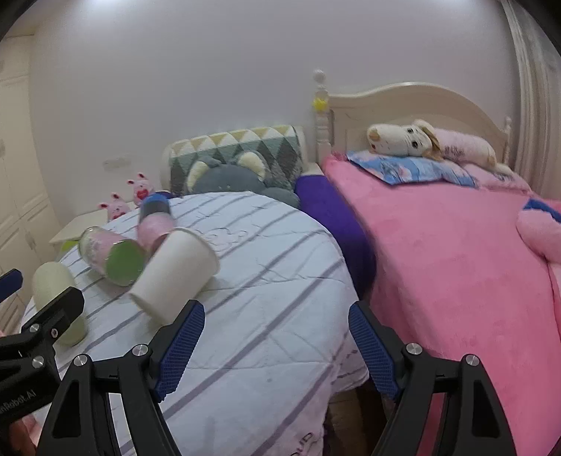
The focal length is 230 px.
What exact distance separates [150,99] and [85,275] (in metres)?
1.184

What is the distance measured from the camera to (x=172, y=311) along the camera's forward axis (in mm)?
186

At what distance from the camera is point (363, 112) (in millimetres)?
1081

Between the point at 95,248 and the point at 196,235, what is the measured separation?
0.168m

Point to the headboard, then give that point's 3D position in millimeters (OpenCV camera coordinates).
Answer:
(410,101), at (748, -743, 1022)

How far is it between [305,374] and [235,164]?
3.063ft

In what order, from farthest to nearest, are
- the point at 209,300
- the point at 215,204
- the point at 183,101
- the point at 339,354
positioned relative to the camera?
the point at 183,101 > the point at 215,204 > the point at 209,300 > the point at 339,354

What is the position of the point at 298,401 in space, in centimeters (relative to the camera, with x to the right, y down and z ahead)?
(1.4, 12.9, 13.5)

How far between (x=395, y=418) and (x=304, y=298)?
0.182 meters

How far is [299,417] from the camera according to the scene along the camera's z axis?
0.128 meters

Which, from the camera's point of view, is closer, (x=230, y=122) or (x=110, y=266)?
(x=110, y=266)

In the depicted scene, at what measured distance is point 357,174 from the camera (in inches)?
39.10

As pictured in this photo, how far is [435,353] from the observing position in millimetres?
294

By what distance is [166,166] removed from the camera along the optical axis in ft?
3.468

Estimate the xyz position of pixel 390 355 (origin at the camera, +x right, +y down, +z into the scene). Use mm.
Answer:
(41, 45, 67)

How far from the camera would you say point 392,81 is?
1013mm

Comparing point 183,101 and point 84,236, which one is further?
point 183,101

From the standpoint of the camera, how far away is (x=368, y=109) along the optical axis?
1074mm
